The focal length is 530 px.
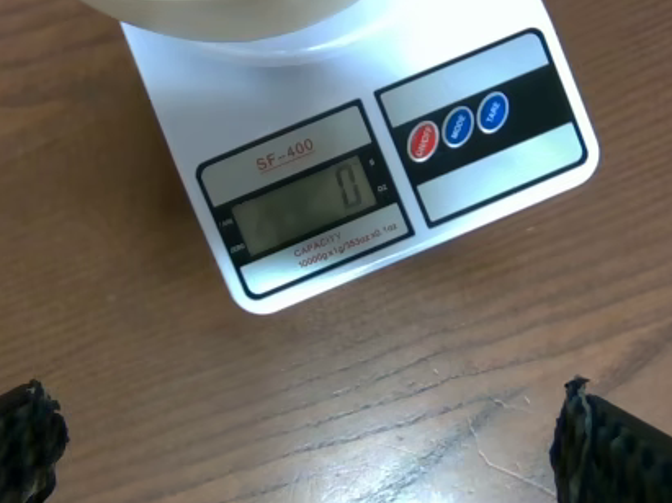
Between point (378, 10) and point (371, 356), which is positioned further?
point (371, 356)

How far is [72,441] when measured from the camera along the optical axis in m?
0.210

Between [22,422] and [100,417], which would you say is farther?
[100,417]

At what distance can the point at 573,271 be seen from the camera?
216 millimetres

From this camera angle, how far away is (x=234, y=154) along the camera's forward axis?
196mm

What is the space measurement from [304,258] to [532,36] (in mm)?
119

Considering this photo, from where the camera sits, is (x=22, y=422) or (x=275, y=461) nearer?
(x=22, y=422)

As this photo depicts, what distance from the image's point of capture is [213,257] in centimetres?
21.4

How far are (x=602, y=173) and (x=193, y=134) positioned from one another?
0.163 meters

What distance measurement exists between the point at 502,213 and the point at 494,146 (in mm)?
25

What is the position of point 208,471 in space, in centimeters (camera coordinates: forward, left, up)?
(21.0, 5.1, -8.7)

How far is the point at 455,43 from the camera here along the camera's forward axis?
0.199m

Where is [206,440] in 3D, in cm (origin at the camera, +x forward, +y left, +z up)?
(21.1, 5.2, -7.5)

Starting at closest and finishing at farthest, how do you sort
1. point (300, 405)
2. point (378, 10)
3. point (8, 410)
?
1. point (8, 410)
2. point (378, 10)
3. point (300, 405)

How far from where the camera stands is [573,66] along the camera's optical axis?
22.1cm

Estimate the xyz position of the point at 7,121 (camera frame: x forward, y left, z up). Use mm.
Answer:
(216, 140, 55)

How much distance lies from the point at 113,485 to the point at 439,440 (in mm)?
131

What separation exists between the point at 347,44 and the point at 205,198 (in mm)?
78

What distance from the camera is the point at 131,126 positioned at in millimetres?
217

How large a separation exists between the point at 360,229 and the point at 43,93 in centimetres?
14.7

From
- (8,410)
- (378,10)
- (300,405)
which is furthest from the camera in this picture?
(300,405)

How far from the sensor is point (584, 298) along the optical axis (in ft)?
0.708

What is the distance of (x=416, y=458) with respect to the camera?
0.696ft
